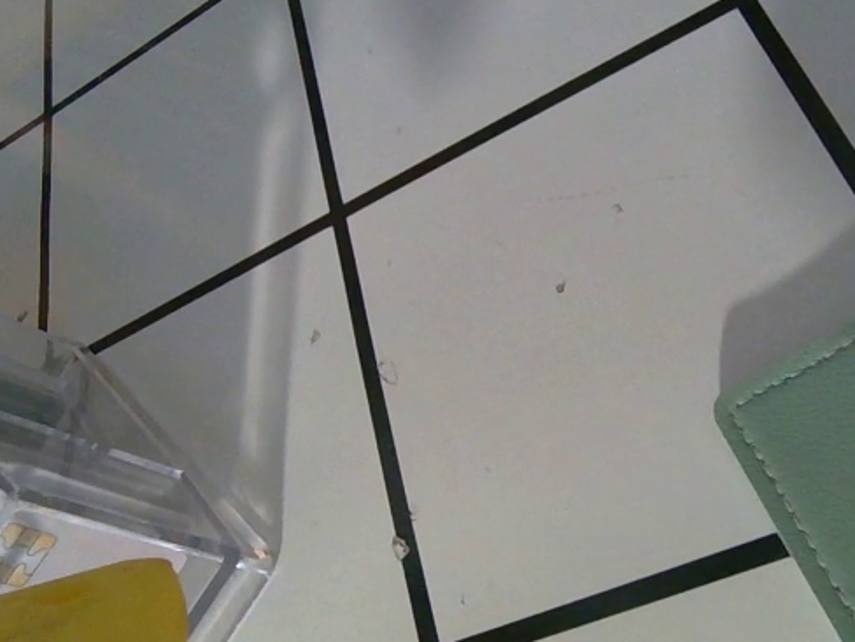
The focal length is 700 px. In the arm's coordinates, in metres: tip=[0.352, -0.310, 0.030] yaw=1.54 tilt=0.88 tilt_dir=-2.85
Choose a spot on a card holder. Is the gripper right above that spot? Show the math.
Card holder: at (833, 463)
Going straight down, the gripper lands at: (576, 598)
Gap right in the picture: about 0.042 m
Gap up in the picture: about 0.019 m
Picture right, in the arm's axes = (cos(yaw), sin(yaw)) = (cos(1.54), sin(1.54)) = (0.031, 1.000)
Picture up, in the arm's axes = (-sin(yaw), cos(yaw)) = (-1.000, 0.031)
Move = gap right * picture right + gap up * picture up = 0.042 * (0.031, 1.000) + 0.019 * (-1.000, 0.031) = (-0.018, 0.043) m
Goal = tip + move = (0.352, -0.310) + (-0.018, 0.043) = (0.334, -0.267) m
Distance to move = sqrt((-0.018)^2 + 0.043^2) = 0.047 m
Lined up (within 0.02 m)? 0.047 >= 0.02, so no
